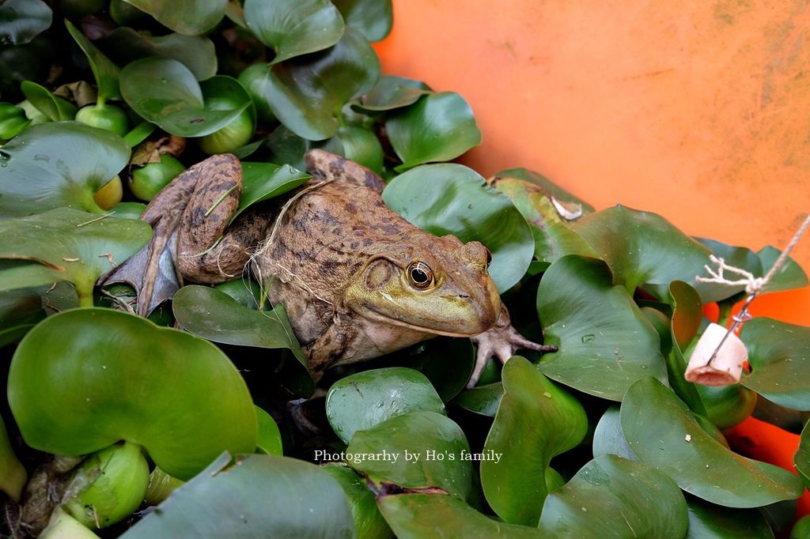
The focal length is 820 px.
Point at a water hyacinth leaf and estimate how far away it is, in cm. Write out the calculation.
Position in the image: (127, 390)
Endpoints: (13, 366), (254, 416)
Size in pixels = √((254 - 13)² + (416 - 366)²) = 246 px
Physical size ≈ 8.3 cm
Depth = focal length × physical size / size in pixels = 820 × 8.3 / 246 = 27.7 cm
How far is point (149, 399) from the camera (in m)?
0.28
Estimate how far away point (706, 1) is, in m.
0.41
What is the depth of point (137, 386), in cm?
27.8
